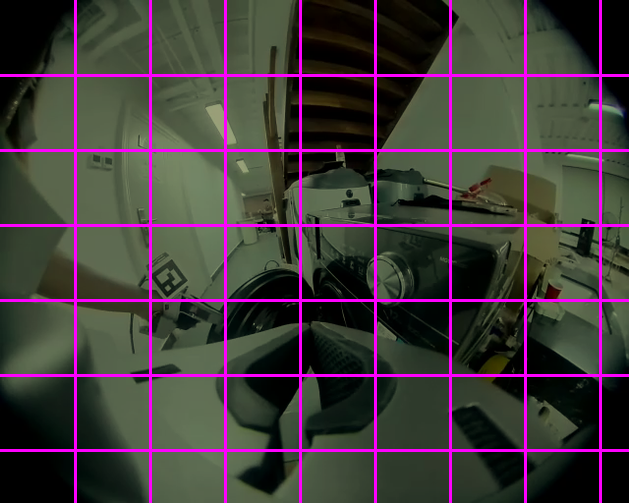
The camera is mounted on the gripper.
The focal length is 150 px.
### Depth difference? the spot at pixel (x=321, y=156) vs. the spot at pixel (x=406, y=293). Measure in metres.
roughly 1.52 meters

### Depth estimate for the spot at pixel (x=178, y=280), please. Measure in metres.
roughly 0.21 meters

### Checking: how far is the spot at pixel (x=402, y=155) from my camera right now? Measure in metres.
roughly 1.37 meters

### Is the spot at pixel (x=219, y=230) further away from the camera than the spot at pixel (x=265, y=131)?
yes

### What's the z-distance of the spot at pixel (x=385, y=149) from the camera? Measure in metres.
roughly 1.56 meters

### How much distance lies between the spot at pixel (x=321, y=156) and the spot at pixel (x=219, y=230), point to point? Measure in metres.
roughly 2.37 meters

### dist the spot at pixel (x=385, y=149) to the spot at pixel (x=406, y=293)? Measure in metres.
roughly 2.09 meters

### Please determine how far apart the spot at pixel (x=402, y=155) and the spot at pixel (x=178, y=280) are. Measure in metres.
roughly 2.05 meters

